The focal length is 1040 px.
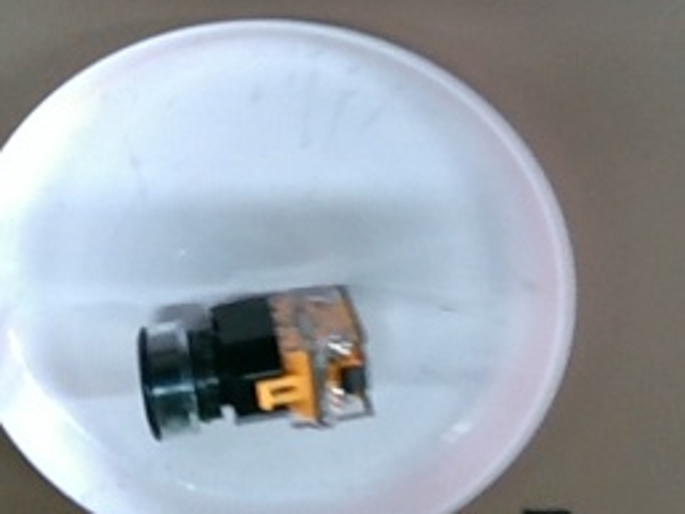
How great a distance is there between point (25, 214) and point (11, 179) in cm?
1.4

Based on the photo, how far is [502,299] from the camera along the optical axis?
33.2 cm

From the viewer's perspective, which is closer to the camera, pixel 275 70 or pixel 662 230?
pixel 275 70

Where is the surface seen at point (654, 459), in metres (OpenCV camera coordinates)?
(0.106, 0.069, 0.365)

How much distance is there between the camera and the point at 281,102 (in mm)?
304

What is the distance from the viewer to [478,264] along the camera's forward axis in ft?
1.08

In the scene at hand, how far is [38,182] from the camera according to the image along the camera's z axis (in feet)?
1.01

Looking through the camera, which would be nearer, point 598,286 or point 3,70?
point 3,70

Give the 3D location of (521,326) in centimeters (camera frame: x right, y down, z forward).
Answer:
(5.6, 2.1, 33.3)

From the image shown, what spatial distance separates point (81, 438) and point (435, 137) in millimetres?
154

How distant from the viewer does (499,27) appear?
29.9 cm

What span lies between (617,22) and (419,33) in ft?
0.19

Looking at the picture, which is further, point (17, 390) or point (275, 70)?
point (17, 390)

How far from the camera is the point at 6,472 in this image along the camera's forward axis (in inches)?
14.20

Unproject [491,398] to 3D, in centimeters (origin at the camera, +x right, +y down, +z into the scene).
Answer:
(4.8, 4.5, 34.4)

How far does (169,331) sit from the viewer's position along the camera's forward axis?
31.3 centimetres

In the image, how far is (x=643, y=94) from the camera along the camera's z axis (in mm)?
309

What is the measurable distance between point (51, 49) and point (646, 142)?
181 mm

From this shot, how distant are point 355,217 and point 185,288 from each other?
0.06 metres

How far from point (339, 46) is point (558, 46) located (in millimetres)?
65

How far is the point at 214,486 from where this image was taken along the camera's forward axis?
0.36m
